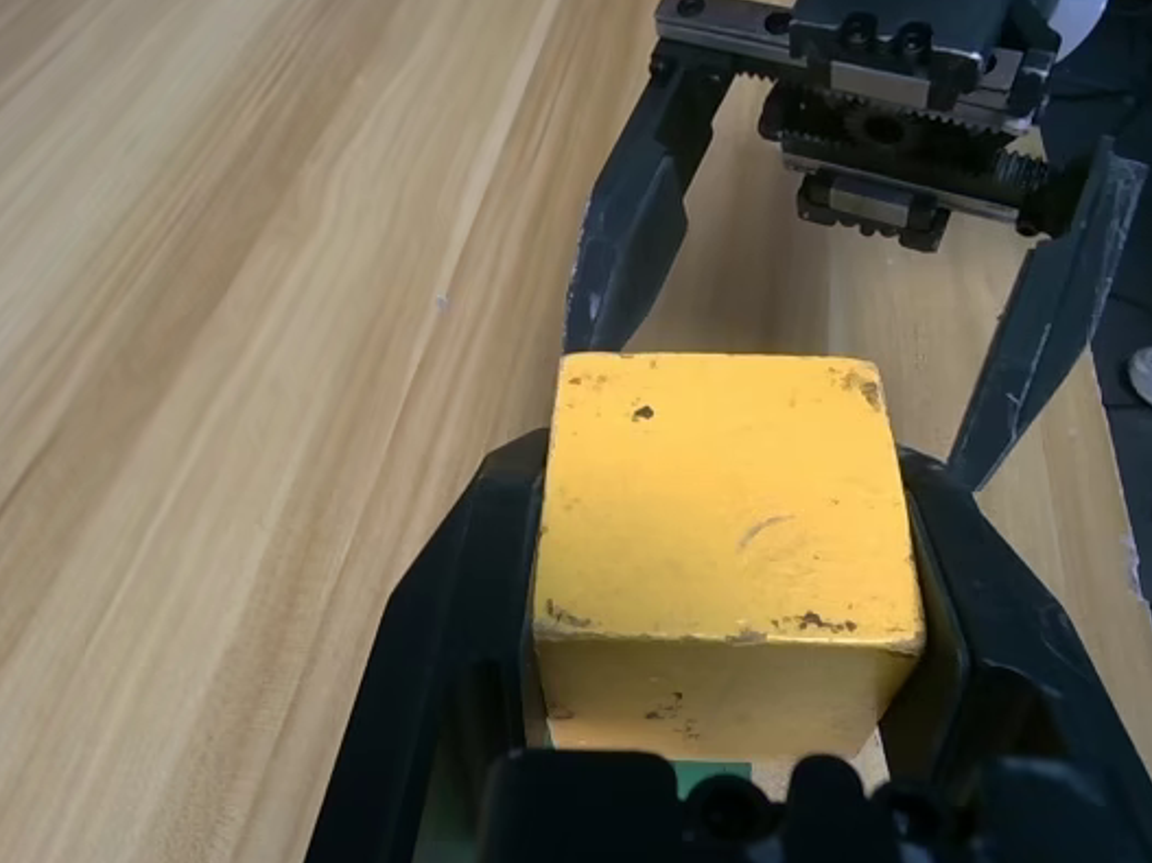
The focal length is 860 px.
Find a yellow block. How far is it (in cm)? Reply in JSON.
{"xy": [726, 586], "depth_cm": 8.9}
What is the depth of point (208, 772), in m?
0.218
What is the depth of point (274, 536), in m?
0.259
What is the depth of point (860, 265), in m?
0.324
